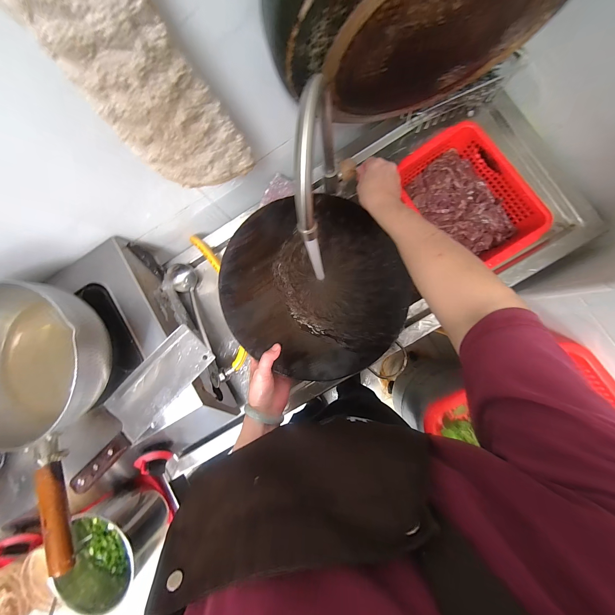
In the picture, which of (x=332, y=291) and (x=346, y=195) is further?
(x=346, y=195)

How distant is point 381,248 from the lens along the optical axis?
0.478m

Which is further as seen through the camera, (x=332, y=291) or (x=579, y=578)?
(x=332, y=291)

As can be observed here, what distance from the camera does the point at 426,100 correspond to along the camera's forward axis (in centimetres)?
38.5

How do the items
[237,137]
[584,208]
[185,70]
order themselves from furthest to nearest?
[584,208] → [237,137] → [185,70]

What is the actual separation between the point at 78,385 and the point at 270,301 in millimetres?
283

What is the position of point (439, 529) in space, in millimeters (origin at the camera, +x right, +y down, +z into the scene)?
(80, 135, 161)

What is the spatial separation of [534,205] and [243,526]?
25.41 inches

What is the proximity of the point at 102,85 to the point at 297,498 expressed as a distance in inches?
13.81

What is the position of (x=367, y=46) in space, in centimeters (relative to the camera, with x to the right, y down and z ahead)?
(5.8, -25.2, 25.5)

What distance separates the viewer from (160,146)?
24.3 cm

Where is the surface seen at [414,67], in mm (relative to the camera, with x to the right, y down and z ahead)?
(122, -274, 302)

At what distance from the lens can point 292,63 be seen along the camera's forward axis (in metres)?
0.267

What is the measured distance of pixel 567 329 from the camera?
0.461 meters

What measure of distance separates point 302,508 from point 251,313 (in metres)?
0.297

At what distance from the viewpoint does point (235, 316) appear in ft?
1.464

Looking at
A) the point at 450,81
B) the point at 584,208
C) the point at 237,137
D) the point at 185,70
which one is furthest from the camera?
the point at 584,208

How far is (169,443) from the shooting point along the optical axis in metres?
0.483

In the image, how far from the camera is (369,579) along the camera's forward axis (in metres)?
0.160

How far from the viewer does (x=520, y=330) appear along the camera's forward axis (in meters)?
0.236

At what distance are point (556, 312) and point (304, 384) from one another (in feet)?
1.522

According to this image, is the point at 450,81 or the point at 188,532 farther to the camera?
the point at 450,81

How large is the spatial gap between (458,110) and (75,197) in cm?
69.3
